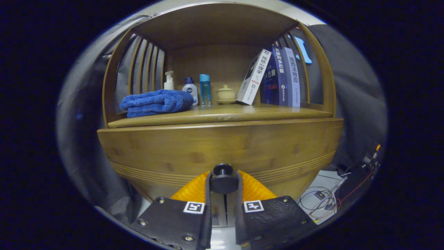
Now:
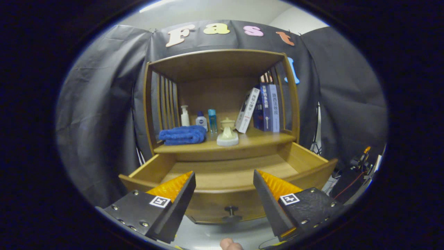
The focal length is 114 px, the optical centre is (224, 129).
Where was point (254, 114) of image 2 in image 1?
[264, 83]
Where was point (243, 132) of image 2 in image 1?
[249, 103]
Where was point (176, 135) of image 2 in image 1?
[141, 99]
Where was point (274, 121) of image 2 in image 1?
[293, 91]
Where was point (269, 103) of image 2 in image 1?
[286, 68]
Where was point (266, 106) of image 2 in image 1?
[282, 71]
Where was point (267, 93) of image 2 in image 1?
[282, 57]
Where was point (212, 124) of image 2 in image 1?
[204, 94]
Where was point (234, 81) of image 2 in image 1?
[237, 48]
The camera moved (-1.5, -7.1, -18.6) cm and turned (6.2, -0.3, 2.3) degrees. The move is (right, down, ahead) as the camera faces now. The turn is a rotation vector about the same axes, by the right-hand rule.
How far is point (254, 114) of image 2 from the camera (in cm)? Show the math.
Same point in image 1: (264, 83)
Lens distortion: too large to triangulate
Depth ≈ 64.3 cm
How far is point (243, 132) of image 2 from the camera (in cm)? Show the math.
Same point in image 1: (249, 103)
Lens distortion: too large to triangulate
Depth ≈ 53.8 cm
